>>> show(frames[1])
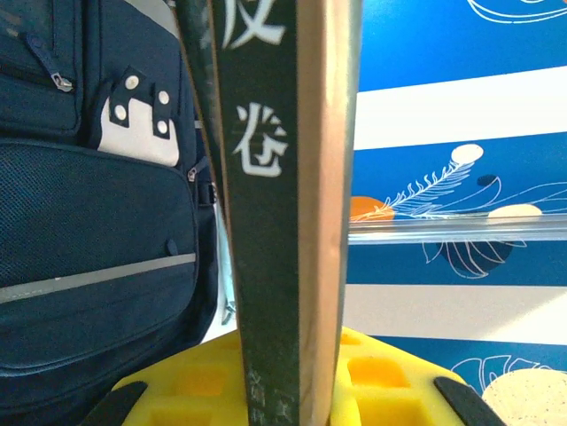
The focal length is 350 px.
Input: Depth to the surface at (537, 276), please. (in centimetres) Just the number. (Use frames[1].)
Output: 70.1
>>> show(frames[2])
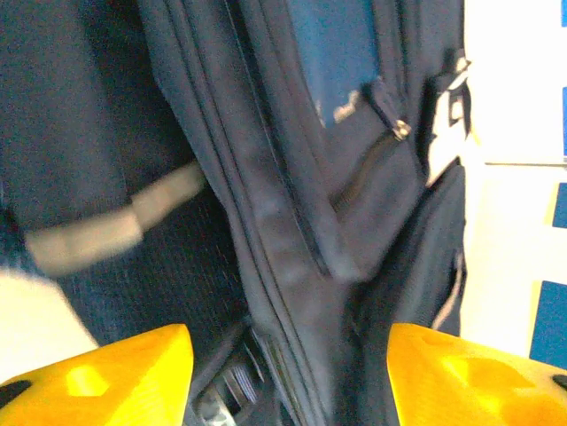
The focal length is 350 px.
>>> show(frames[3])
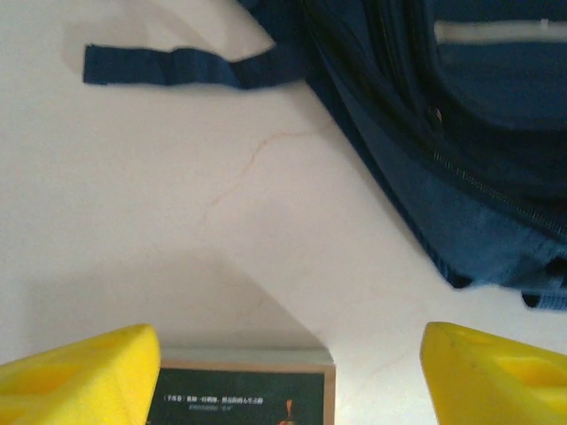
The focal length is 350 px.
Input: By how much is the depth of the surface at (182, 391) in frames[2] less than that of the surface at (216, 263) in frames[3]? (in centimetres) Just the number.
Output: 13.7
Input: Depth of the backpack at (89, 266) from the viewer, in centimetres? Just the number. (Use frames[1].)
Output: 27.3
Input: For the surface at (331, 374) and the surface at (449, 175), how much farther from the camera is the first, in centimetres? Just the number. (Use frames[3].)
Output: 3.9
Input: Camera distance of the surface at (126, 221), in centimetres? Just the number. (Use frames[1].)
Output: 31.9
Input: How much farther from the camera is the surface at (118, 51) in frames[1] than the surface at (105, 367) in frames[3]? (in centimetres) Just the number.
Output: 25.8
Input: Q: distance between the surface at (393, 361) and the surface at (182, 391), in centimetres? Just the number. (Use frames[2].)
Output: 5.4
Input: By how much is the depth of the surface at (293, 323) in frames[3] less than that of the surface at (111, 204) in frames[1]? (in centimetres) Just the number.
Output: 7.7
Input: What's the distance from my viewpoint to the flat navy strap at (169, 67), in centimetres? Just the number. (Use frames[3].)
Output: 22.1
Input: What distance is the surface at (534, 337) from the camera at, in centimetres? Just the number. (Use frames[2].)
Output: 67.5
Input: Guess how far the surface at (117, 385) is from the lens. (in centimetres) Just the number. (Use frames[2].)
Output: 6.5
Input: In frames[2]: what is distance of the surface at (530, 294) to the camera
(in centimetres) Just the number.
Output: 70.0
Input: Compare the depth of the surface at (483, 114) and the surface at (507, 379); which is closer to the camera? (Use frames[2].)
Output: surface at (507, 379)
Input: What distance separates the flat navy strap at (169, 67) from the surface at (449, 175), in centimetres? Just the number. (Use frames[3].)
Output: 18.0
